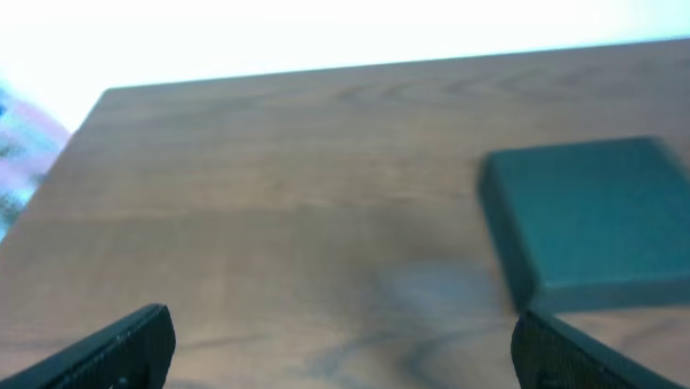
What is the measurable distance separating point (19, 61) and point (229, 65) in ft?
1.431

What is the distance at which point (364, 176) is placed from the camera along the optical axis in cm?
55.6

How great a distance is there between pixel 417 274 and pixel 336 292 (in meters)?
0.100

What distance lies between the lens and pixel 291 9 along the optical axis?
2.221 feet

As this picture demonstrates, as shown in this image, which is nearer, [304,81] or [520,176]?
[520,176]

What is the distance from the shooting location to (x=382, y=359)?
39.4 cm

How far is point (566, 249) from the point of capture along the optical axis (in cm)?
35.9

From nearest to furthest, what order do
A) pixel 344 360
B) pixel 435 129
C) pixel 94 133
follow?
pixel 344 360
pixel 435 129
pixel 94 133

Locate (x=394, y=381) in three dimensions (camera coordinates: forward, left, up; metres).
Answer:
(0.379, -0.051, -0.191)

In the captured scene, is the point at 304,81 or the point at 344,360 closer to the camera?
the point at 344,360

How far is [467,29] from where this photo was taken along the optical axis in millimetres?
700

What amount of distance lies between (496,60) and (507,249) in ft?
1.453

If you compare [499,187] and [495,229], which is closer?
[499,187]

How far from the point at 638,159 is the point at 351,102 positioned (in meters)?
0.426

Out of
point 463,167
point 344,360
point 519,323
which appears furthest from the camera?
point 463,167

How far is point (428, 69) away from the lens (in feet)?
2.338

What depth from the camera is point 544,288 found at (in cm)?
34.5

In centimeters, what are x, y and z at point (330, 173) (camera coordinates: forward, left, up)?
(56.8, 2.2, 3.2)

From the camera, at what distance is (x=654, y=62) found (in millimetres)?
657

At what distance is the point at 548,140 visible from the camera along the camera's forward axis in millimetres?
565

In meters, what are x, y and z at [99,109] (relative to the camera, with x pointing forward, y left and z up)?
(0.740, 0.497, 0.173)

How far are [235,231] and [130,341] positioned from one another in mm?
452

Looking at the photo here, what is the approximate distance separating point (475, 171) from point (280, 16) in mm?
453
